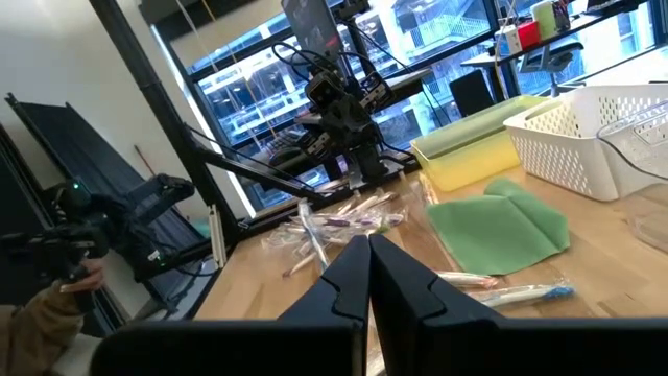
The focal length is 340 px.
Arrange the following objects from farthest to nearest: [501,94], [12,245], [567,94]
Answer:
[501,94], [12,245], [567,94]

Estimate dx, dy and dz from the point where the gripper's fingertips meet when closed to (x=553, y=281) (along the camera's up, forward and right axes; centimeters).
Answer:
(-6.9, 20.8, 19.0)

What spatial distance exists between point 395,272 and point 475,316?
2.3 centimetres

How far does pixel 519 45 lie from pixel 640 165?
2.165 meters

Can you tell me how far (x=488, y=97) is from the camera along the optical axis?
308.5 centimetres

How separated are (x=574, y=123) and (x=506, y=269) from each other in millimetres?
323

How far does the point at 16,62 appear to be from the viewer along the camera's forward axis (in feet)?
8.384

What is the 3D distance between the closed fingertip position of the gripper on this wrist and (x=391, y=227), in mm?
450

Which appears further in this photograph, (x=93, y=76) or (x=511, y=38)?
(x=93, y=76)

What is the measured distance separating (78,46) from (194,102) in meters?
1.071

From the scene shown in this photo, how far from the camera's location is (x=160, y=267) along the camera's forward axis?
0.833 metres

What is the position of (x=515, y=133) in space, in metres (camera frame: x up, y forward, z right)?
(0.081, 0.494, 0.255)

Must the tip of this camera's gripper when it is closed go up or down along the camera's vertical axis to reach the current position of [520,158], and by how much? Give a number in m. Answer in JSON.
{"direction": "up", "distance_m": 0.065}

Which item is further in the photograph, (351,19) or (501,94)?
(501,94)

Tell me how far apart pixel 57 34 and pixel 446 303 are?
415.8 cm

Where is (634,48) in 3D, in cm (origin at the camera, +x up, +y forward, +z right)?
(130.9, 314.9, 274.2)

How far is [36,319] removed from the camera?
563 millimetres

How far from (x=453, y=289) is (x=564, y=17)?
271.0cm

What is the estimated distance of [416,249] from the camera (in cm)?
46.1

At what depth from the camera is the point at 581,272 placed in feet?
1.028

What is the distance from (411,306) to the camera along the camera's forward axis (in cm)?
6.3

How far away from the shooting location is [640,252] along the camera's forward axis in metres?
0.306

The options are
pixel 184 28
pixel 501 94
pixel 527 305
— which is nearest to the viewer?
pixel 527 305

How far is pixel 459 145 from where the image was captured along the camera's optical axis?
28.11 inches

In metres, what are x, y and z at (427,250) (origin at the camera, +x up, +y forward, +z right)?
(-0.082, 0.452, 0.115)

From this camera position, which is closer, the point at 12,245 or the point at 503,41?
the point at 12,245

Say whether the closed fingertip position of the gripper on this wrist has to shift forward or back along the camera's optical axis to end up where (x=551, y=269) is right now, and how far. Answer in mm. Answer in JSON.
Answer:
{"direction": "forward", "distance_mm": 222}
